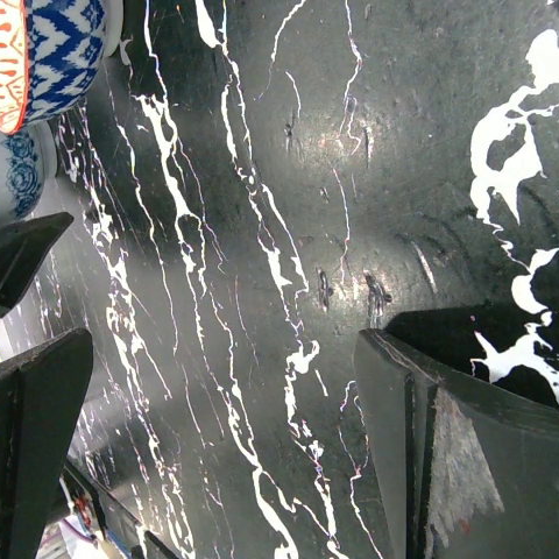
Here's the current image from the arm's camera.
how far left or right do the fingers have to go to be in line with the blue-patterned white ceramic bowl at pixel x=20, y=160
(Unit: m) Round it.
left 0.14 metres
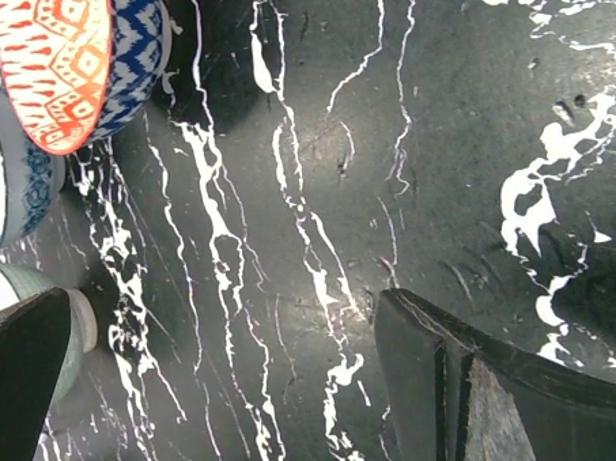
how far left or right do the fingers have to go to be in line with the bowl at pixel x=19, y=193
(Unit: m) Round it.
left 0.13 metres
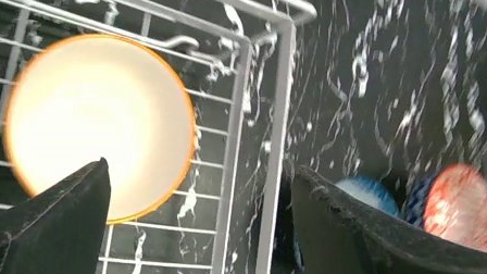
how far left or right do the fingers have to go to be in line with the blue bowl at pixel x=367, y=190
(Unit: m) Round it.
right 0.16 metres
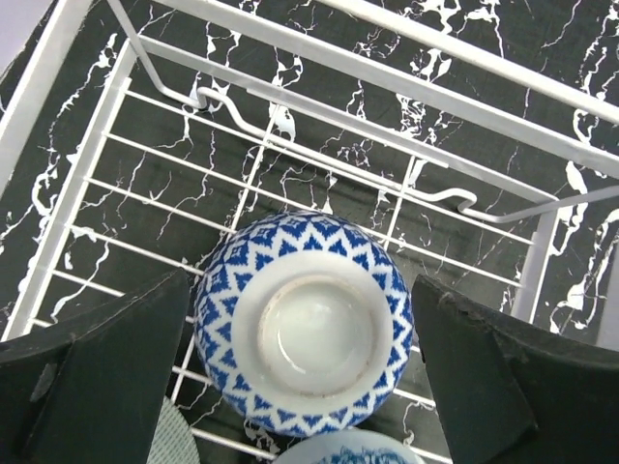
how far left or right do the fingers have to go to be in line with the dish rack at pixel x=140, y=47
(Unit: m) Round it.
left 0.09 metres
